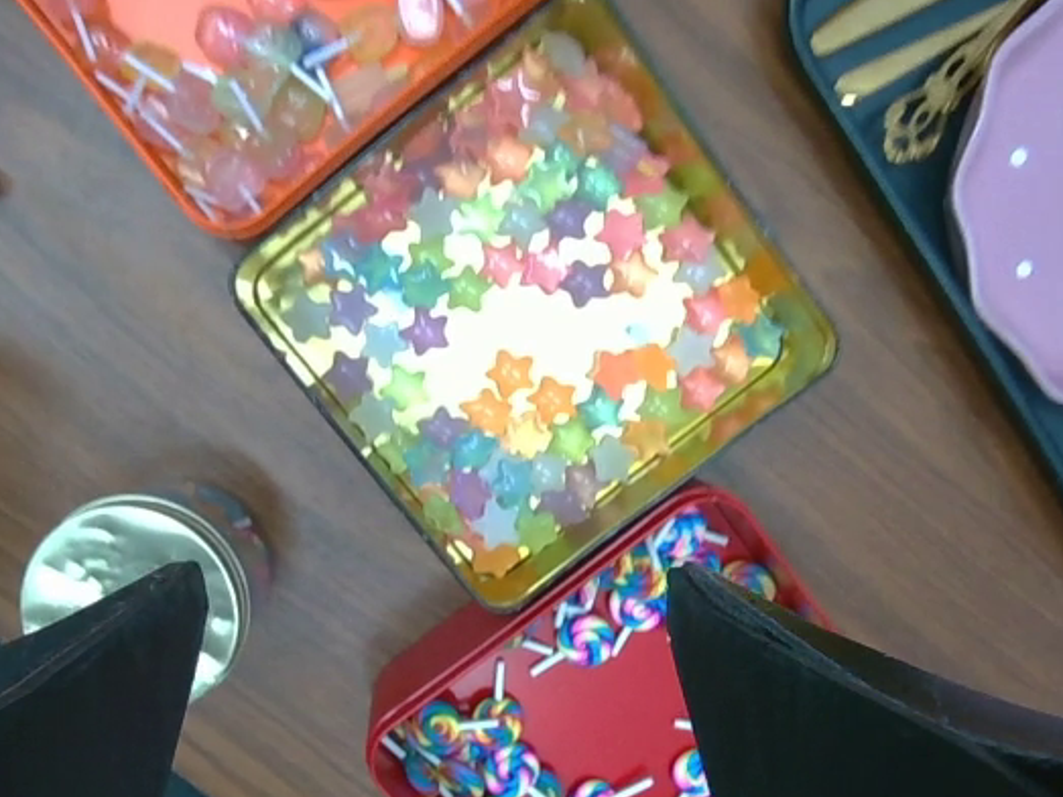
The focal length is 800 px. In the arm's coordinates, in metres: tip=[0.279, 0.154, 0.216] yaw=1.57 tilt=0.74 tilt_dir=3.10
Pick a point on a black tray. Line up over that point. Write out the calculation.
Black tray: pixel (830, 74)
Where the gripper would land: (420, 461)
Error right in the image ≈ 0.170 m
Error up in the image ≈ 0.159 m
Image right, in the arm's axes = (cos(yaw), sin(yaw)) = (cos(1.57), sin(1.57)) = (0.001, 1.000)
Image up, in the arm's axes = (-sin(yaw), cos(yaw)) = (-1.000, 0.001)
Move = error right × image right + error up × image up = 0.170 × (0.001, 1.000) + 0.159 × (-1.000, 0.001) = (-0.159, 0.170) m
Goal = tip + move = (0.279, 0.154) + (-0.159, 0.170) = (0.120, 0.324) m
Distance to move = √((-0.159)² + 0.170²) = 0.233 m
Lined up to begin with (within 0.02 m)? 0.233 ≥ 0.02, so no
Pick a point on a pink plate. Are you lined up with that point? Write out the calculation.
Pink plate: pixel (1033, 206)
Where the gripper would land: (420, 461)
Error right in the image ≈ 0.260 m
Error up in the image ≈ 0.106 m
Image right, in the arm's axes = (cos(yaw), sin(yaw)) = (cos(1.57), sin(1.57)) = (0.001, 1.000)
Image up, in the arm's axes = (-sin(yaw), cos(yaw)) = (-1.000, 0.001)
Move = error right × image right + error up × image up = 0.260 × (0.001, 1.000) + 0.106 × (-1.000, 0.001) = (-0.106, 0.260) m
Goal = tip + move = (0.279, 0.154) + (-0.106, 0.260) = (0.173, 0.414) m
Distance to move = √((-0.106)² + 0.260²) = 0.281 m
Lined up (within 0.02 m)? 0.281 ≥ 0.02, so no
